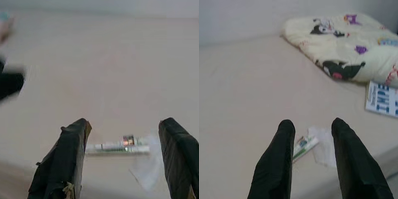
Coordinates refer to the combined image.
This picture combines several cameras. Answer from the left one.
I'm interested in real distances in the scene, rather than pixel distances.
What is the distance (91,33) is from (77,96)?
15.45 inches

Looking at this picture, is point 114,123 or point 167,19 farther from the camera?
point 167,19

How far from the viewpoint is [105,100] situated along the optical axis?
58.1 cm

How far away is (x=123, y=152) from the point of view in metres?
0.45

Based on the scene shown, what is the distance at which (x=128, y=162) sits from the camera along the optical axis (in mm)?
432

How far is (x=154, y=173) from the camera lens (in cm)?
40.8

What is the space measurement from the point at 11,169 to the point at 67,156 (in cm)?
48.6

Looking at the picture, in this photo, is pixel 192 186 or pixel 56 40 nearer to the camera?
pixel 192 186

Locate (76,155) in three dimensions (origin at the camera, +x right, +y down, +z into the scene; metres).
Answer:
(-0.008, 0.020, 0.072)

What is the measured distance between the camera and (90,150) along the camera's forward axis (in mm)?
454

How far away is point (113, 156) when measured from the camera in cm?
44.8

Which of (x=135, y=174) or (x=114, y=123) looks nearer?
(x=135, y=174)

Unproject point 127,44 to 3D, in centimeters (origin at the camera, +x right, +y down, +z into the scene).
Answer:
(11.1, -22.1, 80.8)

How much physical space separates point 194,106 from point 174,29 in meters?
0.46

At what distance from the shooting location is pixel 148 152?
1.441ft

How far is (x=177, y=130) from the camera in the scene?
8.6 centimetres

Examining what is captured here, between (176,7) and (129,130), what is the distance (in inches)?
27.48
